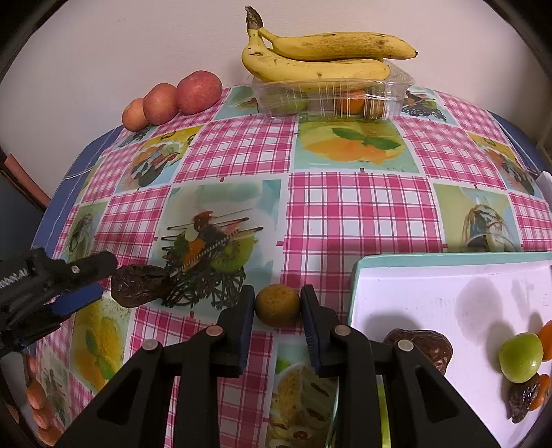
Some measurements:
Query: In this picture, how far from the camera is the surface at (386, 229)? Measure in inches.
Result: 5 inches.
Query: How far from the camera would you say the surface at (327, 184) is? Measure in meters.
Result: 0.16 meters.
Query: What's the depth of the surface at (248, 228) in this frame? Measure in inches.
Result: 6 inches.
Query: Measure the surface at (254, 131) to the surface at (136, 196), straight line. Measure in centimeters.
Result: 16 centimeters.
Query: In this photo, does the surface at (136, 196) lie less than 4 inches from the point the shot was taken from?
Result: No.
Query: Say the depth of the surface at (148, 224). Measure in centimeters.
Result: 19 centimeters.
